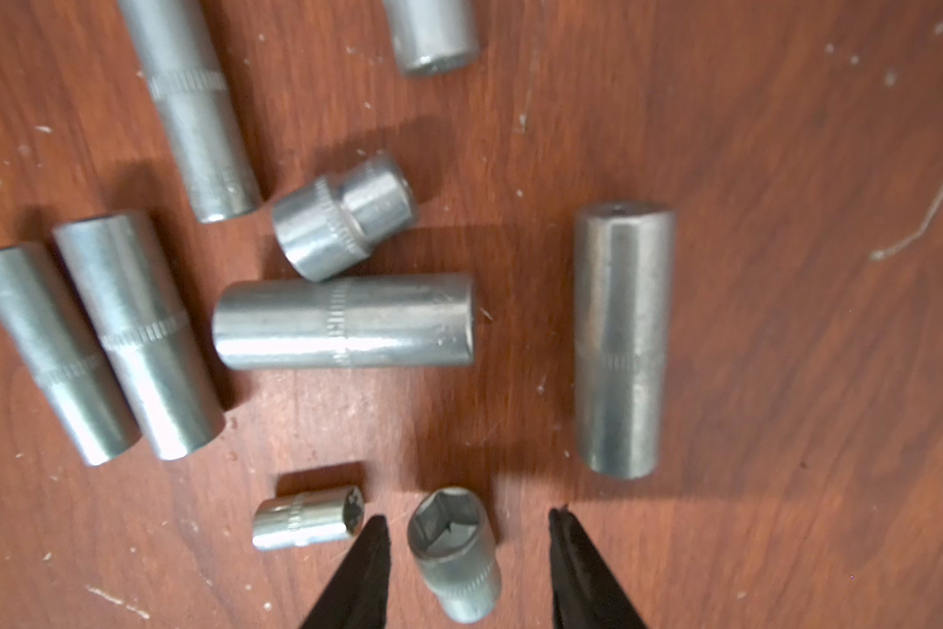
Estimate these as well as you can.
<question>Find the true width of the short socket located at (458, 555).</question>
<answer>1.7 cm</answer>
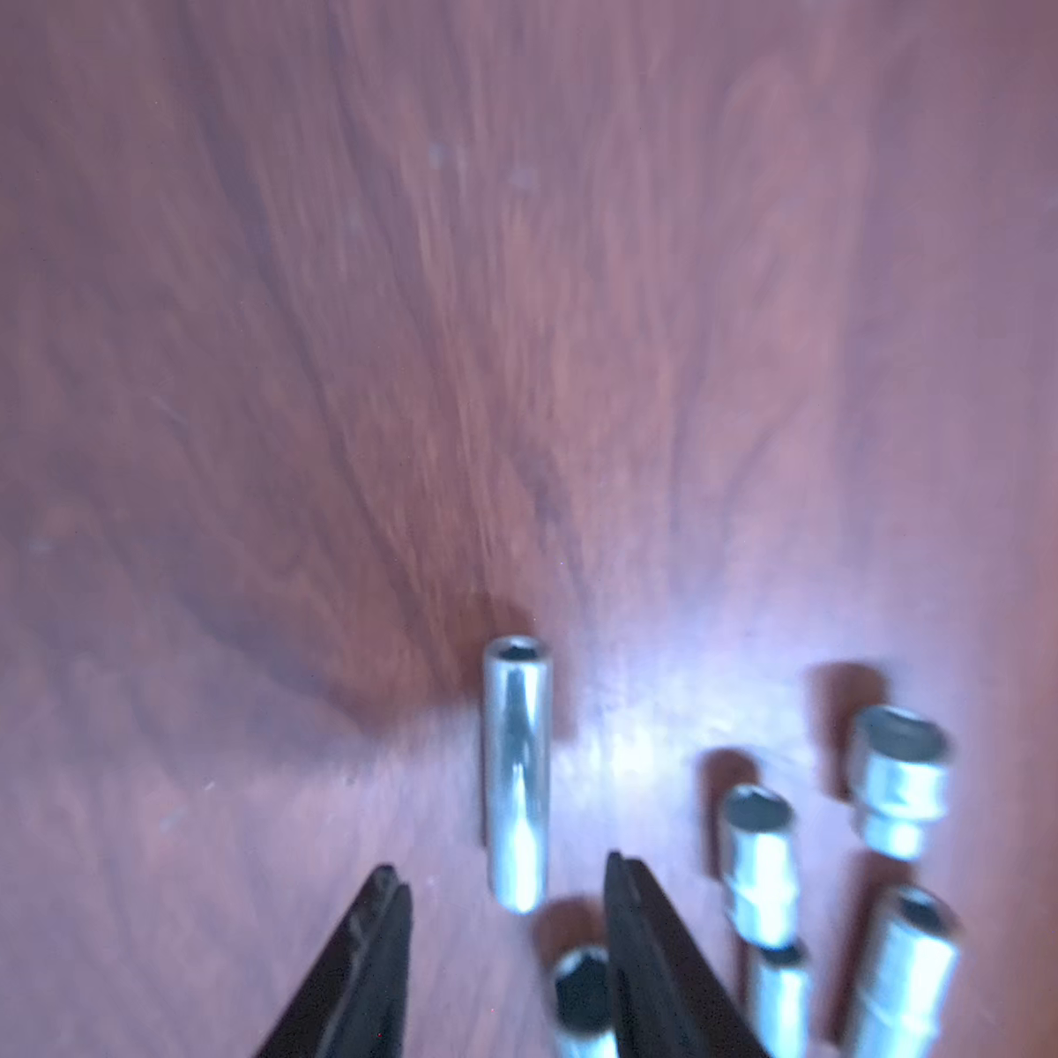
<question>Find the true width of the long socket located at (515, 769).</question>
<answer>1.2 cm</answer>
